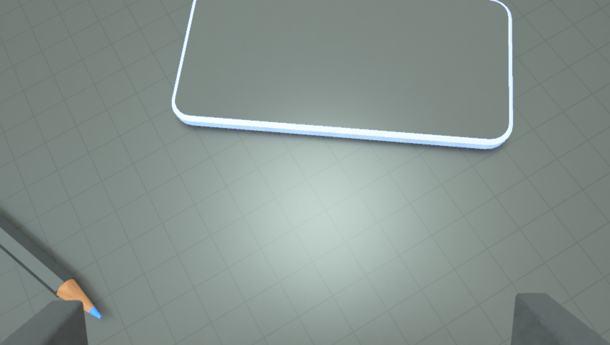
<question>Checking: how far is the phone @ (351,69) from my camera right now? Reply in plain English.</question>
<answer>Maybe 21.7cm.</answer>
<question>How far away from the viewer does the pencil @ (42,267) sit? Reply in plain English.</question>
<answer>Maybe 19.9cm.</answer>
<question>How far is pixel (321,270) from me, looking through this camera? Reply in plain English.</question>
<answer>About 19.9cm from the camera.</answer>
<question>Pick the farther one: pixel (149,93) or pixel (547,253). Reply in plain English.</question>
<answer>Pixel (149,93).</answer>
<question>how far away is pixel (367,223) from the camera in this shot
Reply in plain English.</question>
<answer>I'd say 20.3cm.</answer>
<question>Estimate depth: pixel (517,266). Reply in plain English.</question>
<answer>The depth is 19.3cm.</answer>
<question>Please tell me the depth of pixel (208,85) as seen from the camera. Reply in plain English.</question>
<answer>Depth: 22.0cm.</answer>
